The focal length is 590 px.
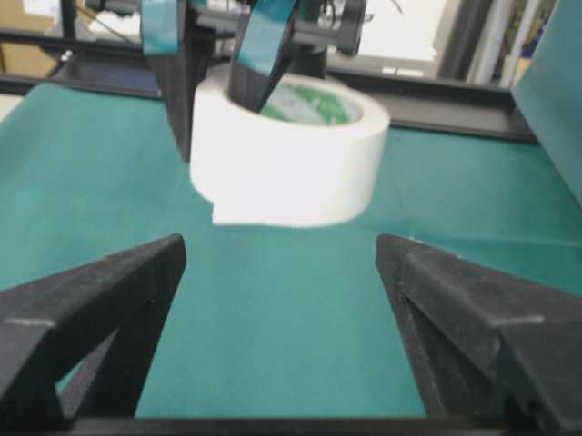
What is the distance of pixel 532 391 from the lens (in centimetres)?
7.8

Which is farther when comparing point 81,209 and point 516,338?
point 81,209

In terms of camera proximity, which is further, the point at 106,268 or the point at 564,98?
the point at 564,98

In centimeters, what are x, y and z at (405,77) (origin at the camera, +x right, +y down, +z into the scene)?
(21.5, -27.1, 107.7)

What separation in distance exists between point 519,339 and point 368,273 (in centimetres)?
51.4

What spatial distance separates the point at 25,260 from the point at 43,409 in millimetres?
497

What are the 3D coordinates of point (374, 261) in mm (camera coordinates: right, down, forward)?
(93, 37, 630)

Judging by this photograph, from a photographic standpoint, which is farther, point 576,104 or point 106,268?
point 576,104

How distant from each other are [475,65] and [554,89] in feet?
10.83

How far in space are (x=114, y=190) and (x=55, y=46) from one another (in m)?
0.47

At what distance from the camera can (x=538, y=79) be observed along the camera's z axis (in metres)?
0.98

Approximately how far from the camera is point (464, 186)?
782mm

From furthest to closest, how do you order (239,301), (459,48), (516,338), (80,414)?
(459,48) > (239,301) > (80,414) > (516,338)

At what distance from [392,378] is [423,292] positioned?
1.259 feet

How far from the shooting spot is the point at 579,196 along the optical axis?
0.79 m

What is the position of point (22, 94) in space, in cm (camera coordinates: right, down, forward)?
(-39.0, -19.4, 87.1)

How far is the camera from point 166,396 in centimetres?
43.7

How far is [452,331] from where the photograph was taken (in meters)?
0.10

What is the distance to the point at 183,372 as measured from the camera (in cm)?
45.7

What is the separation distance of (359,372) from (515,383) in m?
0.41

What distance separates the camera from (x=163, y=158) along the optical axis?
0.72 meters

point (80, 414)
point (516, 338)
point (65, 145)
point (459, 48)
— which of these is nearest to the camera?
point (516, 338)

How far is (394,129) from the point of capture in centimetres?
90.4
